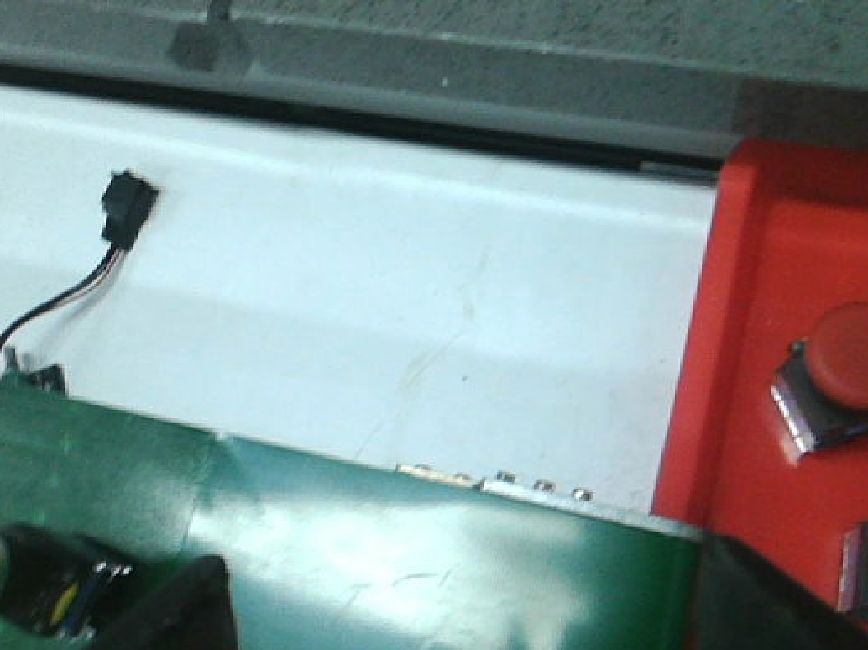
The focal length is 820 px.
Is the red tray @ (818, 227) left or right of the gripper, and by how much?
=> 155 millimeters right
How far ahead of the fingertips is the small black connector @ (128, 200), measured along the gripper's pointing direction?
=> approx. 332 millimeters
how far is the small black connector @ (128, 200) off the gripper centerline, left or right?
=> 173 millimeters left
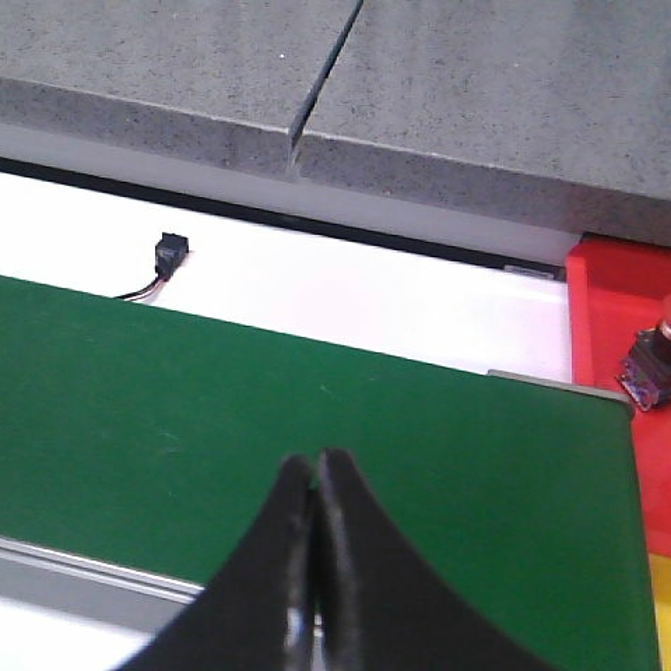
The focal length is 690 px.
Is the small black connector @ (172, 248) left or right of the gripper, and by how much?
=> 110 millimeters left
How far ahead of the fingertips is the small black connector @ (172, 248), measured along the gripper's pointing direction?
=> approx. 406 millimeters
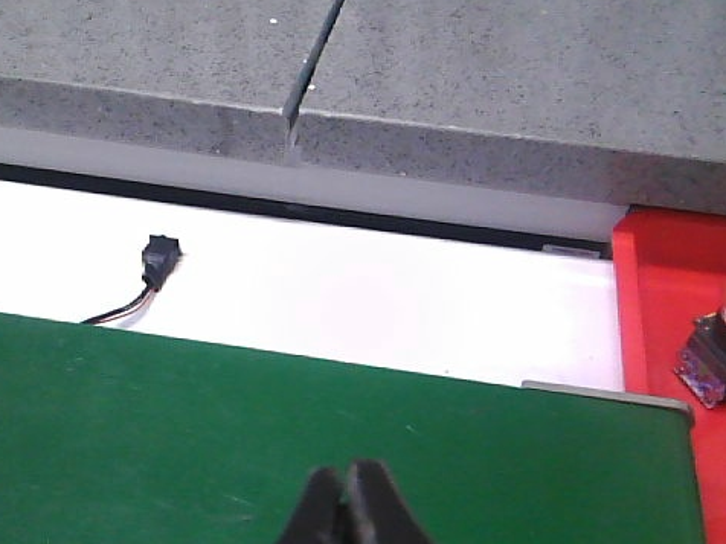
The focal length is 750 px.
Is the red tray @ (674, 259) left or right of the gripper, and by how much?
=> 215 millimeters right
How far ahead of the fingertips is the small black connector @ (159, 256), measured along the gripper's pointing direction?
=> approx. 378 millimeters
